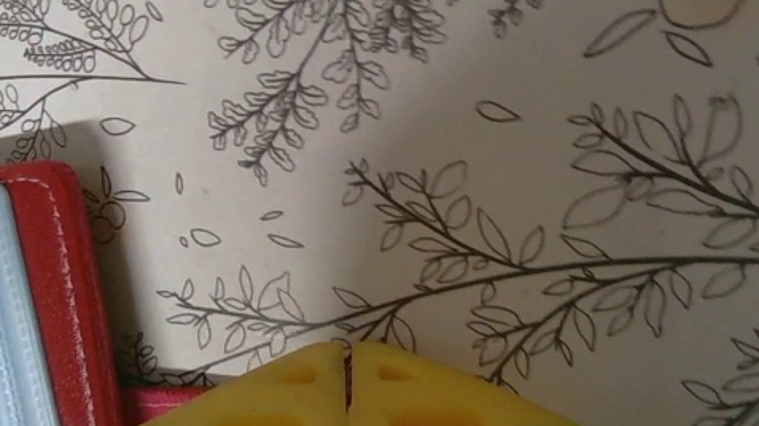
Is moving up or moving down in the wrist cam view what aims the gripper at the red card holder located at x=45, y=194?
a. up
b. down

a

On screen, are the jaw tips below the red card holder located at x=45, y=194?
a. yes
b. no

a

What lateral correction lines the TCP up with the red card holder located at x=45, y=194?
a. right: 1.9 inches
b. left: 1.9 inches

b

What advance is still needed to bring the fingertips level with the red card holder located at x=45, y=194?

0.6 inches.

